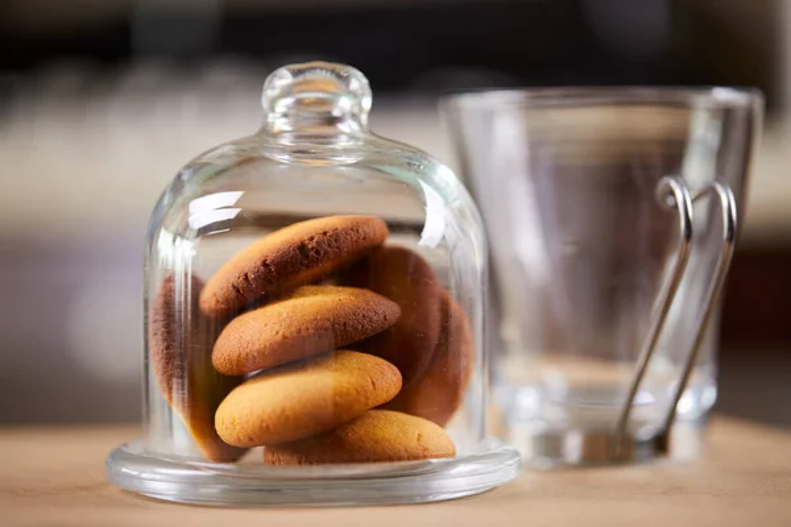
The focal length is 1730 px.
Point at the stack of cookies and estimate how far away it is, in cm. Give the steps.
Pixel: (315, 348)
Edge pixels: (149, 345), (471, 351)
Size in pixels = sqrt((471 - 149)^2 + (351 - 345)^2) = 322 px
True size: about 7.8 cm
Depth = focal length * true size / size in pixels = 1730 * 7.8 / 322 = 41.9 cm
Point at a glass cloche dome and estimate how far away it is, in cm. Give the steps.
Pixel: (313, 315)
Edge pixels: (309, 501), (321, 62)
Size in pixels = sqrt((321 - 309)^2 + (501 - 62)^2) = 439 px
True size: about 10.9 cm
Depth = focal length * true size / size in pixels = 1730 * 10.9 / 439 = 43.0 cm
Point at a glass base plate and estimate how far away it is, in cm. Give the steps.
Pixel: (311, 481)
Edge pixels: (110, 481), (517, 473)
Size in pixels = sqrt((517 - 110)^2 + (481 - 473)^2) = 407 px
True size: about 9.6 cm
Depth = focal length * true size / size in pixels = 1730 * 9.6 / 407 = 40.8 cm
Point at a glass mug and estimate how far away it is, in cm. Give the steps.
Pixel: (604, 257)
Edge pixels: (596, 463), (612, 88)
Size in pixels = sqrt((612 - 596)^2 + (463 - 88)^2) = 375 px
True size: about 11.1 cm
Depth = focal length * true size / size in pixels = 1730 * 11.1 / 375 = 51.2 cm
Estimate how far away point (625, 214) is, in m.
0.508
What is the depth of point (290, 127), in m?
0.450
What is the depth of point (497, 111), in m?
0.525
